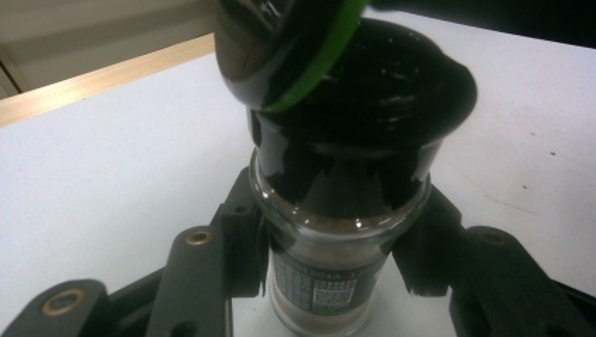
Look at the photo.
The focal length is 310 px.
I want to know how far point <37, 284> is from the camera. -> ~13.3 cm
the depth at point <537, 243>? -> ~14.9 cm
How far into the scene is point <85, 209>, counting from the camera? -> ~16.4 cm
Where along the depth axis is point <135, 108>, counting from the camera? -> ~23.9 cm
How far off is point <367, 252> from whoever took this picture? -> ~6.1 cm
